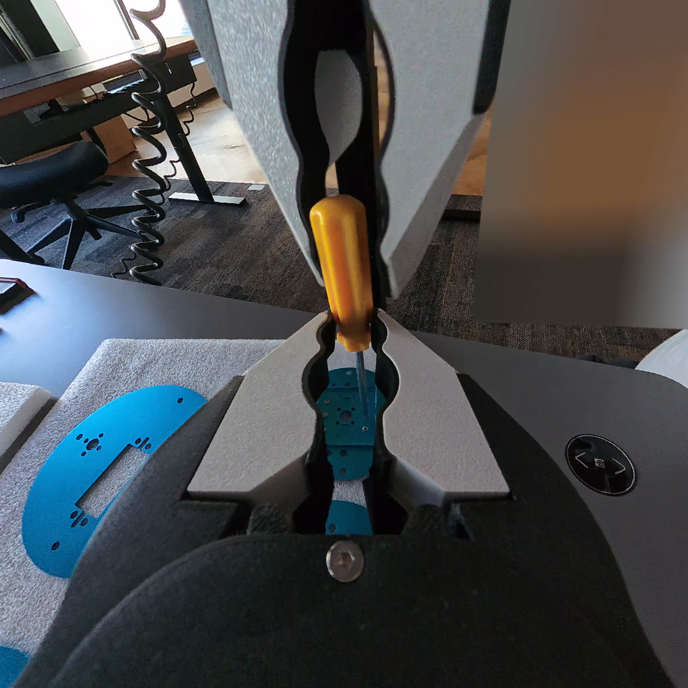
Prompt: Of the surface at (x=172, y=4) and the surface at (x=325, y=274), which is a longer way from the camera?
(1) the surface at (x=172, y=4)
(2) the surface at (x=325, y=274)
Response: (1)

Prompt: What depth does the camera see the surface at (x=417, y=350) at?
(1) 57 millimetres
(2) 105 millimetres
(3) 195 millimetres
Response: (2)

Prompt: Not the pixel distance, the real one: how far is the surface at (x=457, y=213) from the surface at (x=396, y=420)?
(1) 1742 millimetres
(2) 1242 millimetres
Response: (1)

